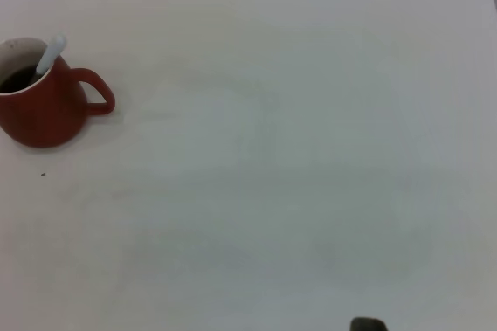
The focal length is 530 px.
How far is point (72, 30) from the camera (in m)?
0.68
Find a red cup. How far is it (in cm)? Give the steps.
Position in the image: (44, 107)
Endpoints: (58, 37), (58, 145)
Apparent size = 145 - 37 = 108 px
Physical size ≈ 11.6 cm
Depth = focal length · physical size / apparent size = 530 · 11.6 / 108 = 56.9 cm
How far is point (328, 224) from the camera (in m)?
0.54
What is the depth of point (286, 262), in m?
0.52
